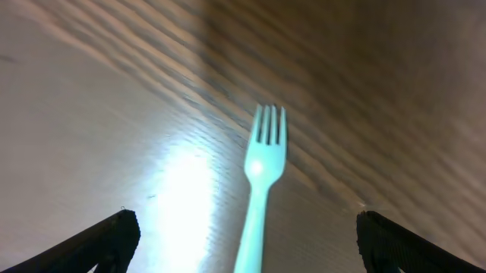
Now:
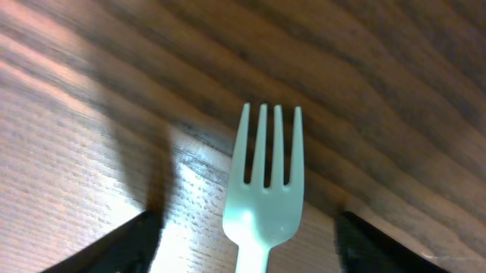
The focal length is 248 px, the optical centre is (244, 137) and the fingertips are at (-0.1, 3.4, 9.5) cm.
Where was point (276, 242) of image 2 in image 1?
[271, 180]
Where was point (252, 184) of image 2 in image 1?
[259, 142]
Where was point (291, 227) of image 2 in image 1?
[280, 169]
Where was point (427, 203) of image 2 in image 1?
[355, 166]
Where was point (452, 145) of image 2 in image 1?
[358, 129]
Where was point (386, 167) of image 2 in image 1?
[330, 143]
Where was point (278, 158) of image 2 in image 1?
[273, 131]
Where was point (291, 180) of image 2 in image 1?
[279, 142]
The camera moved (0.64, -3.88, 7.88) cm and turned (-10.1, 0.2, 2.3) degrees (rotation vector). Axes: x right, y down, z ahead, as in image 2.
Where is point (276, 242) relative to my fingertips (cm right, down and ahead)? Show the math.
In image 1: (271, 180)
Lens distortion: small
With the camera's turn undone = (271, 180) rotated by (10.1, -0.2, -2.3) degrees = (271, 135)
Disparity in y = 135 - 242 = -107 px
Pixels from centre = 135 - 137 = -2 px
Depth = (focal length × move down - pixels from centre × move ahead) / disparity = (248 × (-3.88) - (-2) × 7.88) / (-107) = (-962.24 - (-15.76)) / (-107) = -946.48 / (-107) = 8.8 cm
Right of the camera = (x - centre x) × depth / focal length = (276 - 244) × 8.8 / 248 = 1.1 cm
Down from the camera = (y - centre y) × depth / focal length = (242 - 137) × 8.8 / 248 = 3.7 cm
Offset = (right, down, depth) - fingertips = (1.1, 3.7, 8.8) - (-0.1, 3.4, 9.5) = (1.2, 0.3, -0.7) cm
Between the fingers? yes
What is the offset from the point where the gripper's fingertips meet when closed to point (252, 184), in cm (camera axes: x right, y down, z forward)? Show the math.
In image 1: (259, 142)
Lens distortion: small
With the camera's turn undone = (259, 142) rotated by (10.1, -0.2, -2.3) degrees = (258, 97)
Disparity in y = 97 - 184 = -87 px
Pixels from centre = 97 - 137 = -40 px
Depth = (focal length × move down - pixels from centre × move ahead) / disparity = (248 × (-3.88) - (-40) × 7.88) / (-87) = (-962.24 - (-315.2)) / (-87) = -647.04 / (-87) = 7.4 cm
Right of the camera = (x - centre x) × depth / focal length = (252 - 244) × 7.4 / 248 = 0.2 cm
Down from the camera = (y - centre y) × depth / focal length = (184 - 137) × 7.4 / 248 = 1.4 cm
Offset = (right, down, depth) - fingertips = (0.2, 1.4, 7.4) - (-0.1, 3.4, 9.5) = (0.3, -2.0, -2.1) cm
Between the fingers? no
